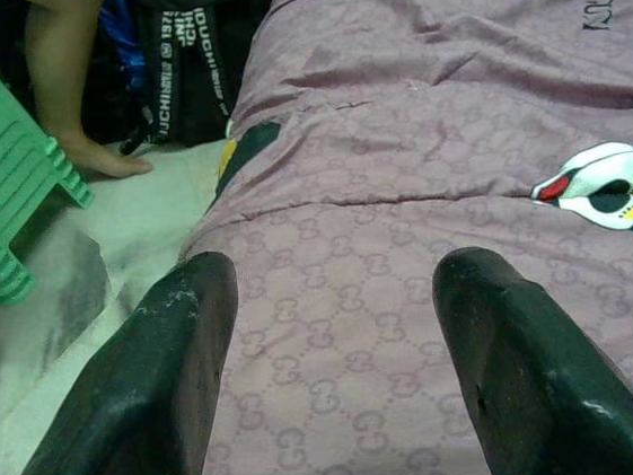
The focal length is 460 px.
Question: Please report the distance between the lens and the surface at (357, 73). Report lengths in mm.
Answer: Somewhere near 409 millimetres.

Question: distance from camera to the surface at (415, 208) (mm)?
Answer: Approximately 277 millimetres.

Question: Compute the depth of the surface at (601, 286) in camera coordinates. Report lengths in mm.
Answer: It's 216 millimetres away.

Question: The surface at (395, 425) and the surface at (590, 59): which one is nearer to the camera?
Answer: That's the surface at (395, 425).

Question: does the surface at (519, 78) exceed 800 millimetres in distance from the camera
Write 1 for yes and 0 for no.
Answer: 0

